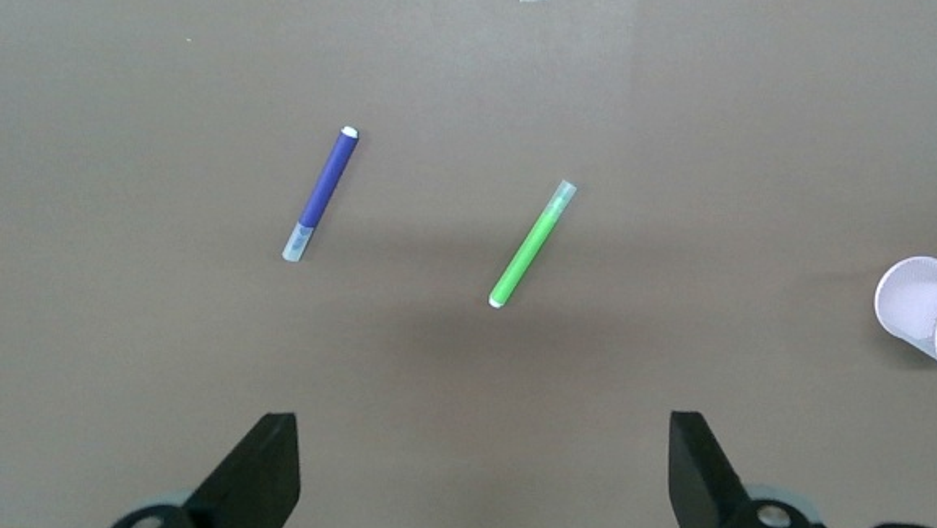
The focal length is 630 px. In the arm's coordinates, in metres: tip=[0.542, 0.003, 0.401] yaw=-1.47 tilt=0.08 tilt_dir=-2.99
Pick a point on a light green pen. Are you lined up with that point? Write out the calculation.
Light green pen: pixel (535, 246)
Where the gripper would land: (511, 183)
Error right in the image: about 0.020 m
Error up in the image: about -0.056 m
Image right, in the arm's axes = (cos(yaw), sin(yaw)) = (cos(-1.47), sin(-1.47)) = (0.101, -0.995)
Image up, in the arm's axes = (-sin(yaw), cos(yaw)) = (0.995, 0.101)
Move = error right * image right + error up * image up = 0.020 * (0.101, -0.995) + (-0.056) * (0.995, 0.101) = (-0.054, -0.026) m
New position = tip + move = (0.542, 0.003) + (-0.054, -0.026) = (0.488, -0.023) m
Distance to move = sqrt((-0.054)^2 + (-0.026)^2) = 0.060 m
Lined up (within 0.02 m)? 0.060 >= 0.02, so no
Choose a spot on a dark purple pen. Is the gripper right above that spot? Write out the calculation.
Dark purple pen: pixel (320, 194)
Where the gripper would land: (511, 183)
Error right in the image: about -0.169 m
Error up in the image: about -0.005 m
Image right, in the arm's axes = (cos(yaw), sin(yaw)) = (cos(-1.47), sin(-1.47)) = (0.101, -0.995)
Image up, in the arm's axes = (-sin(yaw), cos(yaw)) = (0.995, 0.101)
Move = error right * image right + error up * image up = -0.169 * (0.101, -0.995) + (-0.005) * (0.995, 0.101) = (-0.022, 0.168) m
New position = tip + move = (0.542, 0.003) + (-0.022, 0.168) = (0.520, 0.171) m
Distance to move = sqrt((-0.022)^2 + 0.168^2) = 0.169 m
Lined up (within 0.02 m)? 0.169 >= 0.02, so no
